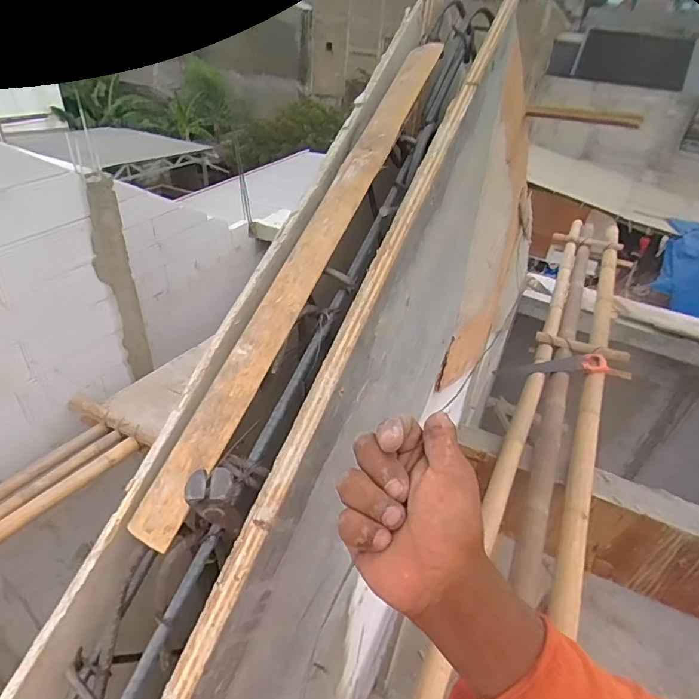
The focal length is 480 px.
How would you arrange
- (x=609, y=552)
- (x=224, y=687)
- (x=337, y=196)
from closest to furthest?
(x=224, y=687), (x=337, y=196), (x=609, y=552)

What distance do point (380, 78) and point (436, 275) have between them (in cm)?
21.4

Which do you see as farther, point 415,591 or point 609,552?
point 609,552

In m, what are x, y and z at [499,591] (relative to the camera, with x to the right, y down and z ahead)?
(0.089, 0.143, 0.281)

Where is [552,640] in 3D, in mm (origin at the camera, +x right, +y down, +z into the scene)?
(121, 173, 283)

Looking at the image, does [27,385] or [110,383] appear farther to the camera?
[110,383]

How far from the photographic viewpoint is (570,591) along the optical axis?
1.312m

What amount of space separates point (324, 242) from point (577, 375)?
199.2 cm

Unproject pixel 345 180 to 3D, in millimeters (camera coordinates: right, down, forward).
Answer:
(-3, -152, 427)

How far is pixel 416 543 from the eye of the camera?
28.3 cm

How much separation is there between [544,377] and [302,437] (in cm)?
187.3

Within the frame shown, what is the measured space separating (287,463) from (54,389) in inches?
85.32

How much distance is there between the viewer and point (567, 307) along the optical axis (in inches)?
98.09

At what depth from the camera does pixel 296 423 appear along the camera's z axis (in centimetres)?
34.2

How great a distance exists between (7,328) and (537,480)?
208.8cm

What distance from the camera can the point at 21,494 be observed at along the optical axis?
5.930 feet

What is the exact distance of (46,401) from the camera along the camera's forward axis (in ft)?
6.788

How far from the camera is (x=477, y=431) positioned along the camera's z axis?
1940 millimetres

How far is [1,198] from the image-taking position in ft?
5.519

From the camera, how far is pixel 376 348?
418mm

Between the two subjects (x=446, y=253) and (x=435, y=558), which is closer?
(x=435, y=558)

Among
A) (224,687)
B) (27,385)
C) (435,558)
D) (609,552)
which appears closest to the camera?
(435,558)

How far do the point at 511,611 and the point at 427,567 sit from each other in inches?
2.22
